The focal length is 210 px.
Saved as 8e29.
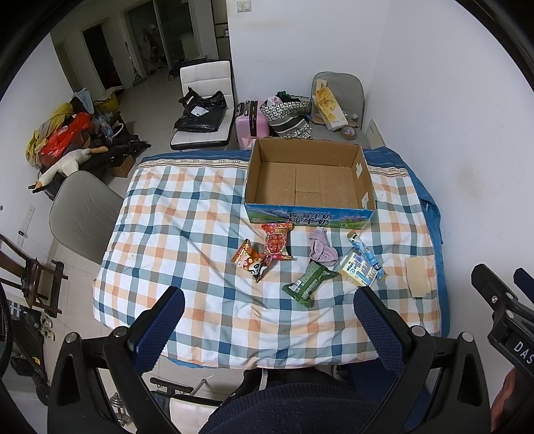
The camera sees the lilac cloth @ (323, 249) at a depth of 0.51 m.
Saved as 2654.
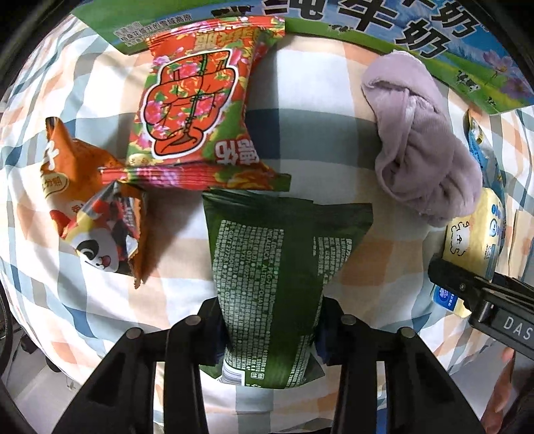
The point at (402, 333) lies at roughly 0.06 m from the camera.
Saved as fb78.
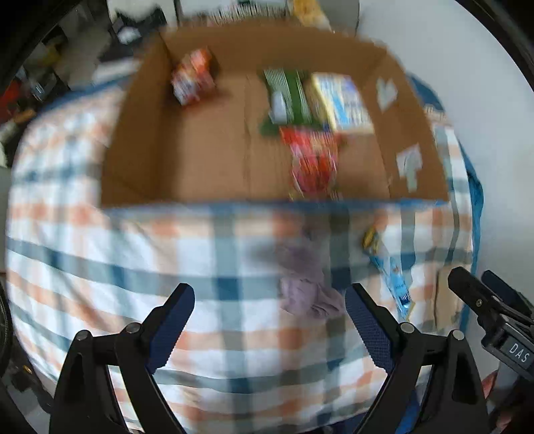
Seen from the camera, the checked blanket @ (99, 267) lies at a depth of 0.21 m.
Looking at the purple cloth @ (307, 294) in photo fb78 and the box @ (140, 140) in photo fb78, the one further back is the purple cloth.
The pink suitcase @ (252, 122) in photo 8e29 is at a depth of 1.25 m.
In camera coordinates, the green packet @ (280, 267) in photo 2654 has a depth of 0.08 m.
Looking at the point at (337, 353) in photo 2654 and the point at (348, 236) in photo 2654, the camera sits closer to the point at (337, 353) in photo 2654.
